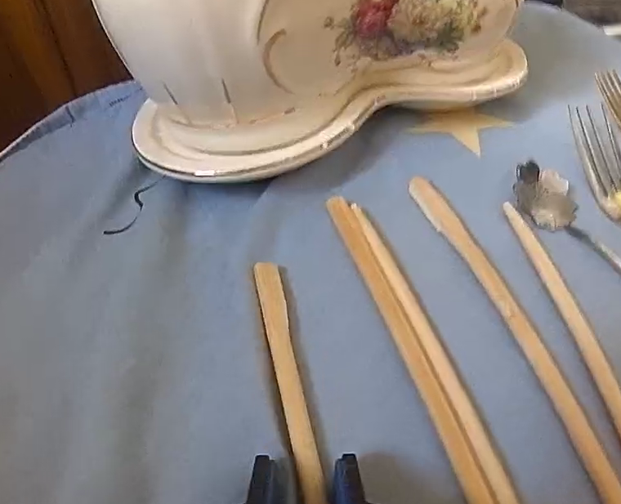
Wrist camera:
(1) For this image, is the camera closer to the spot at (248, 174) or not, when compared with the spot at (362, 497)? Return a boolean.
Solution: False
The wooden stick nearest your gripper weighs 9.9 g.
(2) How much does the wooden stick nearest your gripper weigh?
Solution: 9.9 g
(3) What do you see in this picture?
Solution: Several thin wooden sticks lie on a blue cloth beside metal cutlery and a cream ceramic piece with a floral design, with the dark tips of a gripper at the bottom edge.
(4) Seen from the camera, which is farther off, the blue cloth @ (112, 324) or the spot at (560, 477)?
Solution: blue cloth @ (112, 324)
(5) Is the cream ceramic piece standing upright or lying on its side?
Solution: It is standing upright on its base.
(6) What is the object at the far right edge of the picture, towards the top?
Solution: It is a metal fork, with part of another one beside it.
